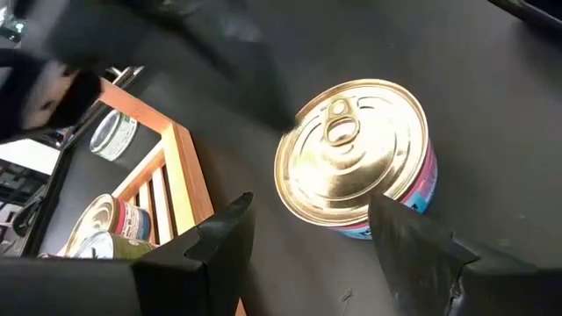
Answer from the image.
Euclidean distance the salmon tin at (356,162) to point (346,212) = 24 mm.
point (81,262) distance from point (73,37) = 81 mm.
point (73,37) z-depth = 87 mm.
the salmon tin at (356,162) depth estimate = 132 mm.
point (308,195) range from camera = 138 mm.
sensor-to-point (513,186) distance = 134 mm.
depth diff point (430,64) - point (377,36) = -43 mm.
